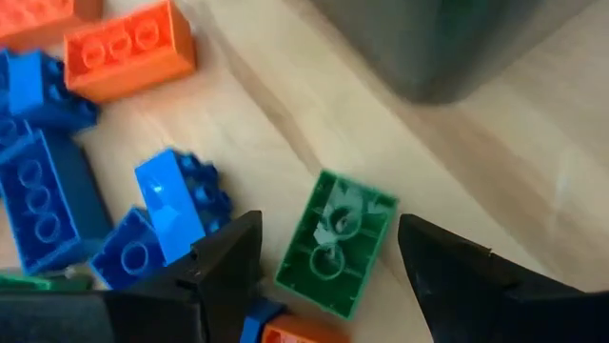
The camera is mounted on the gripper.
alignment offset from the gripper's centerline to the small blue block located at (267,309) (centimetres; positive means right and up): (-2.6, -4.1)
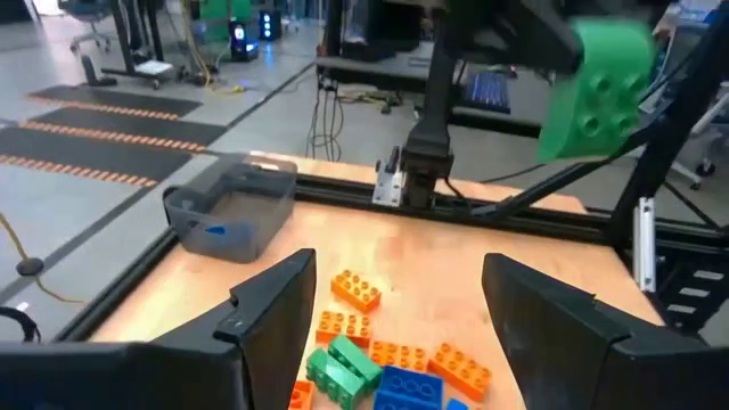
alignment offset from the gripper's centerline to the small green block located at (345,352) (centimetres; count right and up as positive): (-3.5, -22.8)
